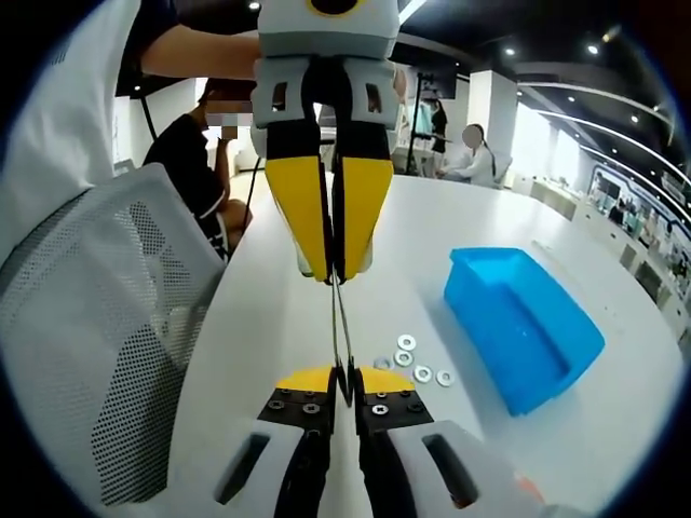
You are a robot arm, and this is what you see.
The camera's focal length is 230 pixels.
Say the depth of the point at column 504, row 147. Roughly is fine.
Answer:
303 centimetres
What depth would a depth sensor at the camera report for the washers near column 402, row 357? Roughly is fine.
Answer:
17 centimetres
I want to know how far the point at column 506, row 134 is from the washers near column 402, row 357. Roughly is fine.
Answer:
464 centimetres
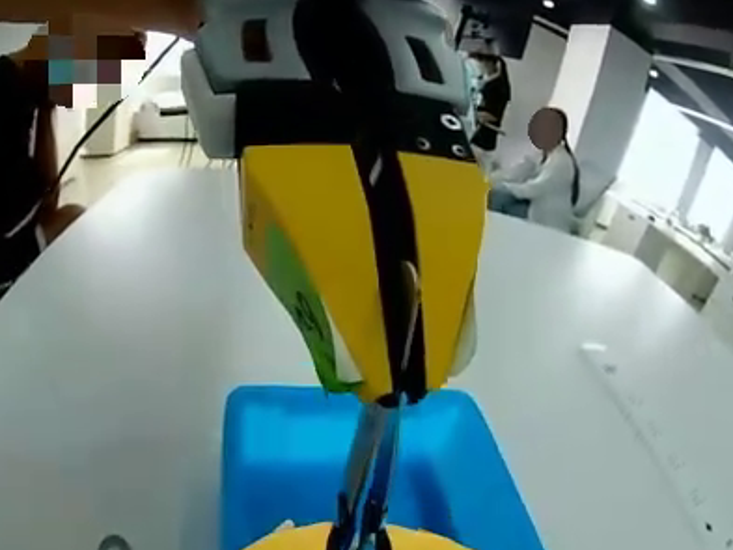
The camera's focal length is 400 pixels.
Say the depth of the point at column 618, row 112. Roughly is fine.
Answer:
330 centimetres
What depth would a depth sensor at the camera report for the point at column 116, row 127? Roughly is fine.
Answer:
308 centimetres
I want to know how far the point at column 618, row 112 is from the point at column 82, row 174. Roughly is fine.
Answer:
506 centimetres
